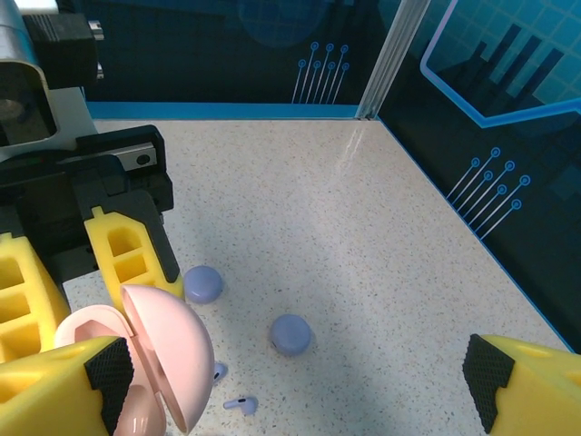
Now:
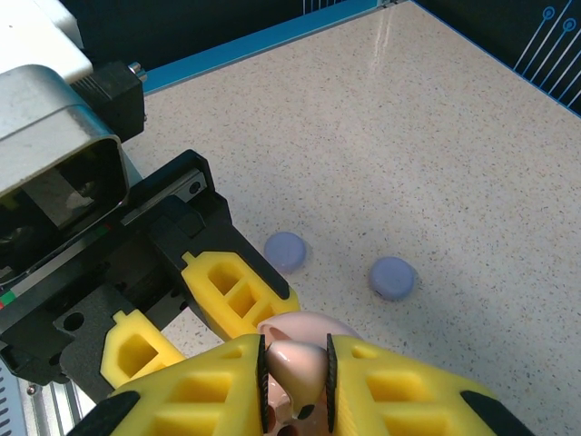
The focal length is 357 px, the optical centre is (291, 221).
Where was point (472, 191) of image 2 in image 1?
[384, 282]
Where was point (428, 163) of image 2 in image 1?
[355, 248]
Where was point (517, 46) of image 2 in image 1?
[451, 181]
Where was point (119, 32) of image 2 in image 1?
[128, 63]
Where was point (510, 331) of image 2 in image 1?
[382, 413]
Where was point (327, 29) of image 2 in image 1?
[306, 120]
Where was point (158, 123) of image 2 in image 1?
hidden
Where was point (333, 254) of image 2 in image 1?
[246, 300]
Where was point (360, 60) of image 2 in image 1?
[325, 151]
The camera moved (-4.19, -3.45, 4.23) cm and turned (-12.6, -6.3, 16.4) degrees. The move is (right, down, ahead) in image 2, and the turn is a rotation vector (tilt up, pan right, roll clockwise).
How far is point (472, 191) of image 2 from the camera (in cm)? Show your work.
In image 1: (384, 282)
Lens distortion: small
Without the rotation = (384, 282) rotated by (12.6, 6.3, -16.4) degrees = (429, 169)
Shift in x = 429 - 472 = -43 px
Pixels from centre = 429 - 291 = 138 px
Depth = (focal length * move right - pixels from centre * move ahead) / shift = (357 * (-4.19) - 138 * 4.23) / (-43) = (-1495.83 - 583.74) / (-43) = -2079.57 / (-43) = 48.4 cm
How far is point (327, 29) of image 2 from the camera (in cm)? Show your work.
In image 1: (306, 120)
Lens distortion: small
Without the rotation = (306, 120) rotated by (12.6, 6.3, -16.4) degrees = (304, 22)
Shift in x = 304 - 327 = -23 px
Pixels from centre = 304 - 291 = 13 px
Depth = (focal length * move right - pixels from centre * move ahead) / shift = (357 * (-4.19) - 13 * 4.23) / (-23) = (-1495.83 - 54.99) / (-23) = -1550.82 / (-23) = 67.4 cm
